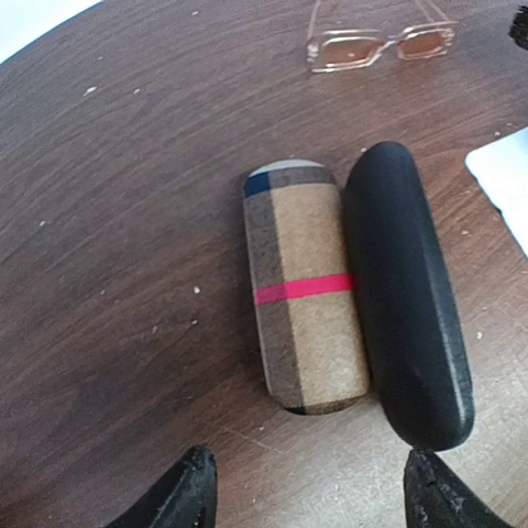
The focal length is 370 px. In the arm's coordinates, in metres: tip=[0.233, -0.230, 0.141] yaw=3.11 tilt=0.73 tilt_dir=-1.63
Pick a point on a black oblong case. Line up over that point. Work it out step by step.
Black oblong case: pixel (408, 316)
Going straight down, the gripper lands at: (304, 424)
Offset right in the image ≈ 0.044 m
Offset up in the image ≈ 0.053 m
Image right, in the arm's axes = (cos(yaw), sin(yaw)) = (cos(3.11), sin(3.11)) = (-1.000, 0.032)
Image up, in the arm's axes = (-sin(yaw), cos(yaw)) = (-0.032, -1.000)
Move = offset right × image right + offset up × image up = 0.044 × (-1.000, 0.032) + 0.053 × (-0.032, -1.000) = (-0.046, -0.052) m
New position = tip + move = (0.233, -0.230) + (-0.046, -0.052) = (0.187, -0.282) m
Length of the move = √((-0.046)² + (-0.052)²) = 0.069 m
Already lined up (within 0.02 m)? 0.069 ≥ 0.02, so no
